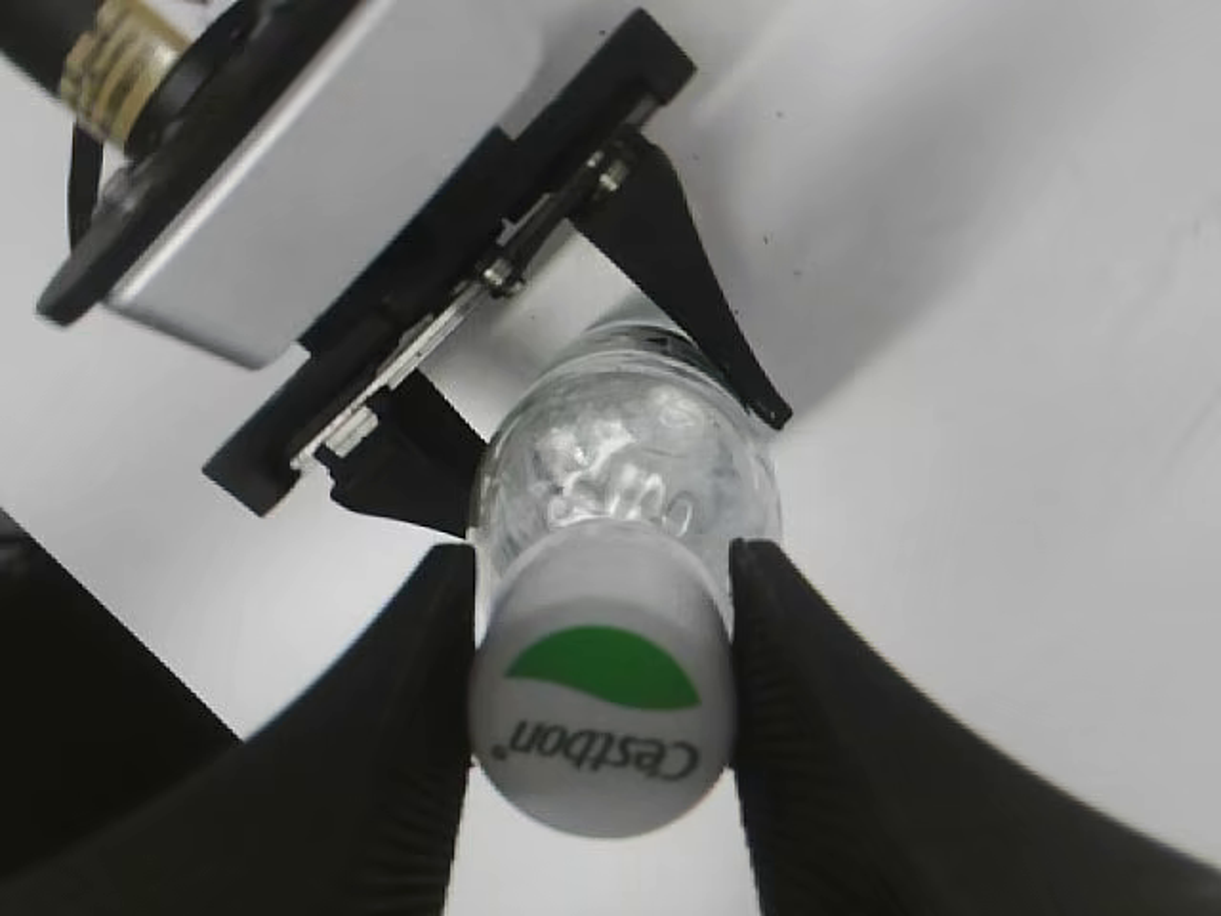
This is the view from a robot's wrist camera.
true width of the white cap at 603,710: 1 inch
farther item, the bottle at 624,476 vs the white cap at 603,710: the bottle
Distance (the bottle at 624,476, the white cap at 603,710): 2 inches
